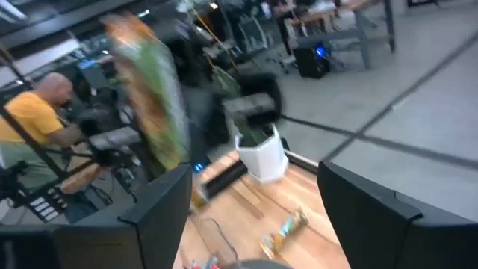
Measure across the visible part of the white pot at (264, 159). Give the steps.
True size: about 12.3 cm
Opposite edges: (243, 162), (282, 148)
Size in pixels = sqrt((282 - 243)^2 + (162 - 148)^2) = 41 px
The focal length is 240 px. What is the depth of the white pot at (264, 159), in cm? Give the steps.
Depth = focal length * true size / size in pixels = 240 * 12.3 / 41 = 72.0 cm
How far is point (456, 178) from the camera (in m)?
1.409
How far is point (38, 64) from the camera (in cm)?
399.0
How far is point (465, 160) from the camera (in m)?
1.493
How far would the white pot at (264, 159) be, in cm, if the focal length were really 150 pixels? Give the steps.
Depth = focal length * true size / size in pixels = 150 * 12.3 / 41 = 45.0 cm
